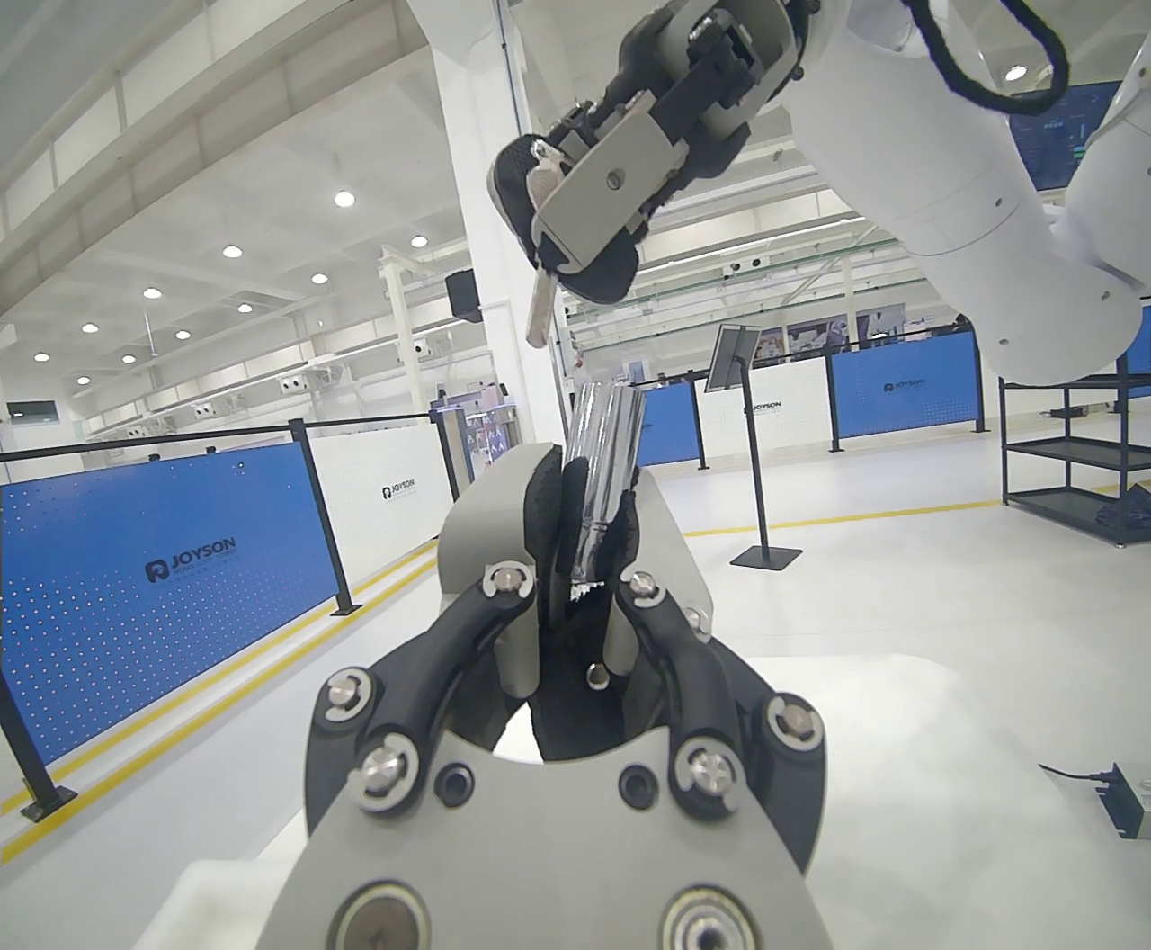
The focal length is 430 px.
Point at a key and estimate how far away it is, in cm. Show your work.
Position in the image: (540, 310)
Opposite edges: (534, 348), (548, 272)
Span in pixels = sqrt((548 - 534)**2 + (348 - 272)**2) = 77 px
Real span ~ 2.4 cm
Distance from the camera = focal length * real span / span in pixels = 430 * 2.4 / 77 = 13.4 cm
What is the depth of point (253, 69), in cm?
442.5
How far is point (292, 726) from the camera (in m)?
1.573
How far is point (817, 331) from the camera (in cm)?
529.5
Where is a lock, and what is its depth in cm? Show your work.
Position in the image: (602, 481)
Opposite edges: (587, 584), (611, 383)
Span in pixels = sqrt((611 - 587)**2 + (584 - 383)**2) = 202 px
Real span ~ 5.3 cm
Distance from the camera = focal length * real span / span in pixels = 430 * 5.3 / 202 = 11.3 cm
